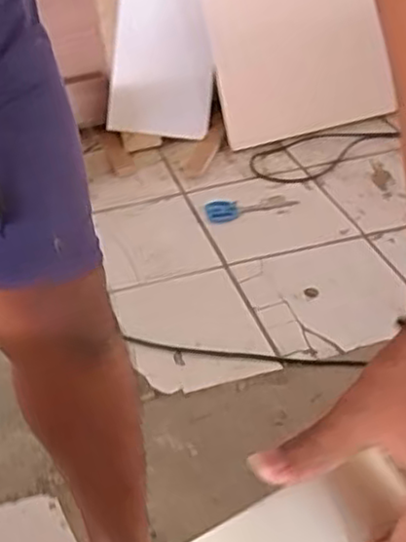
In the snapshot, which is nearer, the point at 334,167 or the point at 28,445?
the point at 28,445

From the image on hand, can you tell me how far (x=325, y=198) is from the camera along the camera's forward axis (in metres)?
1.573

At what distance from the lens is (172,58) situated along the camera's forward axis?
5.701 ft

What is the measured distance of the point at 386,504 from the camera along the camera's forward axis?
1.181ft

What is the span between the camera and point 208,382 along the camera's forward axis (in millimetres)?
1140

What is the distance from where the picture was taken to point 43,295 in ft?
1.783

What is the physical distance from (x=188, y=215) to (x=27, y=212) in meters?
1.040

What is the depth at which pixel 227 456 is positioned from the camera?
101.9cm

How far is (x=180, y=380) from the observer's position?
1.141m

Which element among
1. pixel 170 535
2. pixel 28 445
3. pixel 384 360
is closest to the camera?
pixel 384 360

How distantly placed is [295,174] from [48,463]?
950mm

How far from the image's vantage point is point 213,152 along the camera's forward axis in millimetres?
1730

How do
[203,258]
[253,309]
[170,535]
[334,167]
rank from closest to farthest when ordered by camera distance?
1. [170,535]
2. [253,309]
3. [203,258]
4. [334,167]

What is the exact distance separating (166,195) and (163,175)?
0.277 ft

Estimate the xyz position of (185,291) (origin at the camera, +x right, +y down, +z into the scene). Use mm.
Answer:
(-38, 43, 1395)

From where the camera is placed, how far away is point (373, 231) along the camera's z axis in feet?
4.843

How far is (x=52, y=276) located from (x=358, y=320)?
0.841 meters

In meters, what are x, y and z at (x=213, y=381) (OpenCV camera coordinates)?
(0.016, 0.182, 1.135)

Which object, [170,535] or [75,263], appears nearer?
[75,263]

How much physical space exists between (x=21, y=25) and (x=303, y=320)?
87.3 centimetres

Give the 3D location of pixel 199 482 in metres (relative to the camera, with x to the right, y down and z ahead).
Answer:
(-0.007, 0.301, 0.986)

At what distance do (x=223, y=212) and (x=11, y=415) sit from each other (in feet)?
2.140

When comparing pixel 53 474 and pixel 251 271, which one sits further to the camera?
pixel 251 271
